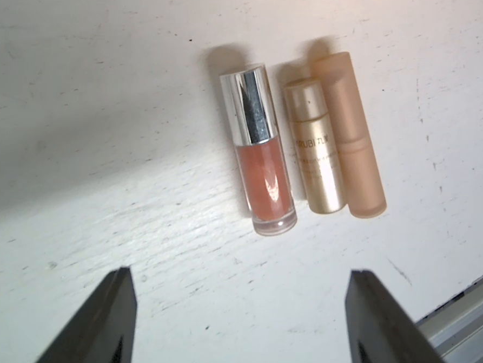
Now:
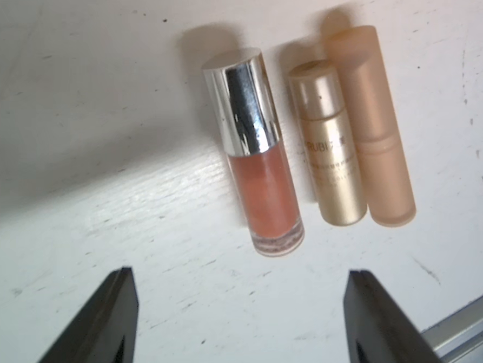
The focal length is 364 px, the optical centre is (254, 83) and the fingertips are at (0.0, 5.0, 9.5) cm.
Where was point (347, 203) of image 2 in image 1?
[329, 193]
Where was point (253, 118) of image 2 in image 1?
[257, 115]
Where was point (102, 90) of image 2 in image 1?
[139, 91]
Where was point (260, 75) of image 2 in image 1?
[263, 83]
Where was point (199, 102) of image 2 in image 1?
[213, 105]
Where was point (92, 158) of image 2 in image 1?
[127, 147]
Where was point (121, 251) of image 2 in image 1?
[143, 232]
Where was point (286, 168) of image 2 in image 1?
[282, 158]
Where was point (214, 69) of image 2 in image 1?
[228, 75]
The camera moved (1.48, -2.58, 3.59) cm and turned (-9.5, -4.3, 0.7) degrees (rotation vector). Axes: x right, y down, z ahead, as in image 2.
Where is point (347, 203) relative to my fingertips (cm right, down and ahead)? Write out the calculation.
Same point in image 1: (329, 193)
Lens distortion: small
Without the rotation = (329, 193) rotated by (9.5, 4.3, -0.7) degrees = (356, 130)
Shift in y = 130 - 203 = -73 px
Pixels from centre = 130 - 83 = 47 px
Depth = (focal length × move down - pixels from centre × move ahead) / shift = (364 × (-2.58) - 47 × 3.59) / (-73) = (-939.12 - 168.73) / (-73) = -1107.85 / (-73) = 15.2 cm
Right of the camera ≈ 3.9 cm
Down from the camera ≈ 4.7 cm
From the fingertips = (right, down, depth) - fingertips = (3.9, 4.7, 15.2) - (0.0, 5.0, 9.5) = (3.9, -0.3, 5.7) cm
Between the fingers? no
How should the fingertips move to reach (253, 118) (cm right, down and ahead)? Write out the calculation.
Same point in image 1: (257, 115)
Lens distortion: small
Without the rotation = (257, 115) rotated by (9.5, 4.3, -0.7) degrees = (284, 54)
Shift in y = 54 - 118 = -64 px
Pixels from centre = 54 - 83 = -29 px
Depth = (focal length × move down - pixels from centre × move ahead) / shift = (364 × (-2.58) - (-29) × 3.59) / (-64) = (-939.12 - (-104.11)) / (-64) = -835.01 / (-64) = 13.0 cm
Right of the camera = (x - centre x) × depth / focal length = (253 - 254) × 13.0 / 364 = 0.0 cm
Down from the camera = (y - centre y) × depth / focal length = (118 - 83) × 13.0 / 364 = 1.2 cm
From the fingertips = (right, down, depth) - fingertips = (0.0, 1.2, 13.0) - (0.0, 5.0, 9.5) = (0.0, -3.8, 3.5) cm
Between the fingers? no
